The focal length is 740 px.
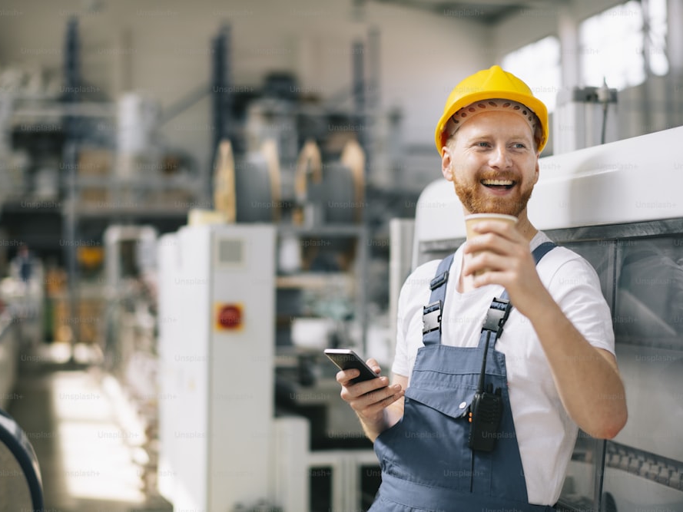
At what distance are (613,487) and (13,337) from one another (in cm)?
908

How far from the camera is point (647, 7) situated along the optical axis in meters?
10.0

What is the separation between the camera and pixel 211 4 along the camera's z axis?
1581 cm

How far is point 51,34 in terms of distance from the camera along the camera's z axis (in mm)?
15027

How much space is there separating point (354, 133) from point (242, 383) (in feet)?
34.5

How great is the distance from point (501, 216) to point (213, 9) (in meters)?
15.8

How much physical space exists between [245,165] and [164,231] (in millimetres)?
8341

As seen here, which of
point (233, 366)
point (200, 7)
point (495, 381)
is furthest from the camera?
point (200, 7)

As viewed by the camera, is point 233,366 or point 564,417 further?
point 233,366

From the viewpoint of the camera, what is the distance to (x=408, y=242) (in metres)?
3.07

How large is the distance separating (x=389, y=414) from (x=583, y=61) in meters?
12.0

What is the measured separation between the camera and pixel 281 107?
1279 cm

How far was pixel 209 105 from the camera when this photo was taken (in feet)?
52.2

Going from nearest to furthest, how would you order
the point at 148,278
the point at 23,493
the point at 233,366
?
the point at 23,493, the point at 233,366, the point at 148,278

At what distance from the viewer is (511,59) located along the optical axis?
15.0 metres

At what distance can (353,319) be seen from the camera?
215 inches

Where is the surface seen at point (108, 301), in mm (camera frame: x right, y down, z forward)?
(-2864, 558, 9161)

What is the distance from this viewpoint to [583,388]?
1222 millimetres

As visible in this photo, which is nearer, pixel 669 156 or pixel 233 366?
pixel 669 156

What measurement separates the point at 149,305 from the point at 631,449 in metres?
6.03

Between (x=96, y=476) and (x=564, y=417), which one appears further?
(x=96, y=476)

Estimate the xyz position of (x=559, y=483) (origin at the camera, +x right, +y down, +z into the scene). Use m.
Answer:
(0.41, 0.43, 1.39)

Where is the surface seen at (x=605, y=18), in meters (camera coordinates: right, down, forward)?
(4.09, -3.69, 11.48)
